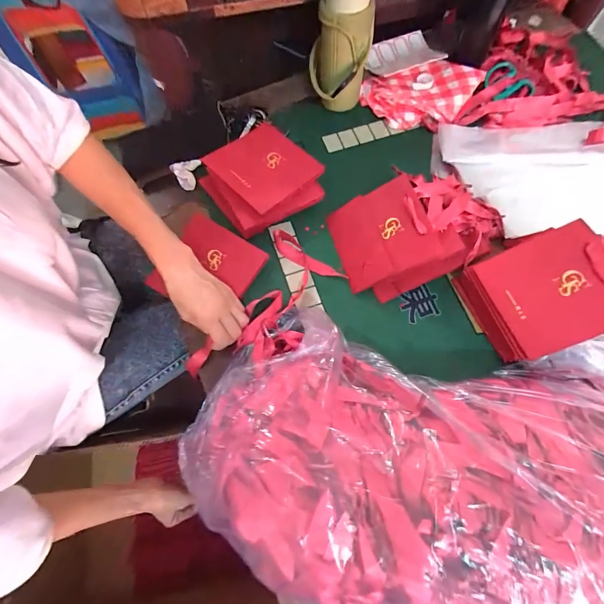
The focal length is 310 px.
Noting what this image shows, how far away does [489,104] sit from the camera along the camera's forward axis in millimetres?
556

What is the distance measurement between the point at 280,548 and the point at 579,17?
104.6 cm

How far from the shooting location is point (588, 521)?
9.91 inches

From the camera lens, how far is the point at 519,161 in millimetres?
527

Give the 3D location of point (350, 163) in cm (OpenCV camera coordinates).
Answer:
(8.9, -25.1, 56.2)

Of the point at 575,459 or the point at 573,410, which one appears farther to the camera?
the point at 573,410

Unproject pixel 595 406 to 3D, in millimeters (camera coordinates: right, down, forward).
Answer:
(311, 110, 326)

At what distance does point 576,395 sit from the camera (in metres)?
0.336

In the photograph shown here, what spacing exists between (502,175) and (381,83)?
0.907 ft

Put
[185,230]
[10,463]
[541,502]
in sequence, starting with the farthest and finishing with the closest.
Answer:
1. [185,230]
2. [10,463]
3. [541,502]

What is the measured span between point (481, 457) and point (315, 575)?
0.617 feet

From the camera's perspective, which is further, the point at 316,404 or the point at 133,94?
the point at 133,94

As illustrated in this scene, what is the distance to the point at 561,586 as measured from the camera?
24.2 centimetres

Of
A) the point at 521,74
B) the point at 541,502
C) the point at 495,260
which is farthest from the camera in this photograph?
the point at 521,74

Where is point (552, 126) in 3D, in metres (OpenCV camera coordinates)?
(0.451, -0.316, 0.556)

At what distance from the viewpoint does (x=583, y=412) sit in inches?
12.66

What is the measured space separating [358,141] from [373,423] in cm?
48.8

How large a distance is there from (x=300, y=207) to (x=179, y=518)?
567 mm

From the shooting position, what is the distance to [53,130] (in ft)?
1.135

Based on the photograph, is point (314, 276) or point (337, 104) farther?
point (337, 104)

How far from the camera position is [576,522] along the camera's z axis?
0.828ft

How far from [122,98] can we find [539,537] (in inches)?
52.92

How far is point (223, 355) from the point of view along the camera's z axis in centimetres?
44.8
